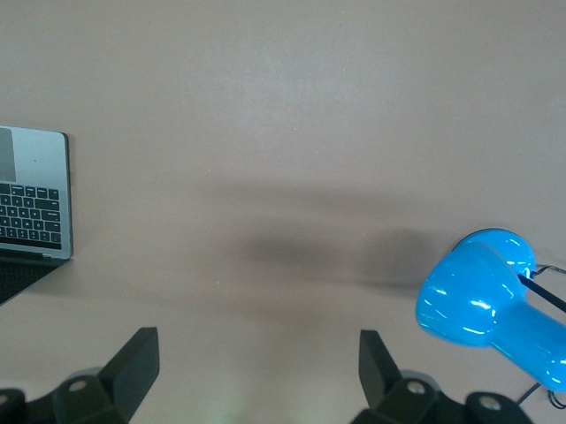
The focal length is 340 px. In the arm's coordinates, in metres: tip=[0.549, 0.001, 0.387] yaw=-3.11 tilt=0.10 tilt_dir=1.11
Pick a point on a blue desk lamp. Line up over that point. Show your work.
Blue desk lamp: pixel (472, 304)
Spot straight below the gripper: (288, 199)
Gap right in the picture ≈ 0.181 m
Gap up in the picture ≈ -0.060 m
Picture right, in the arm's axes = (cos(yaw), sin(yaw)) = (cos(-3.11), sin(-3.11)) = (-1.000, -0.032)
Picture up, in the arm's axes = (-sin(yaw), cos(yaw)) = (0.032, -1.000)
Move = gap right × picture right + gap up × picture up = 0.181 × (-1.000, -0.032) + (-0.060) × (0.032, -1.000) = (-0.183, 0.054) m
New position = tip + move = (0.549, 0.001) + (-0.183, 0.054) = (0.366, 0.055) m
Distance to move = √((-0.183)² + 0.054²) = 0.191 m
Lined up before moving (within 0.02 m)? 0.191 ≥ 0.02, so no
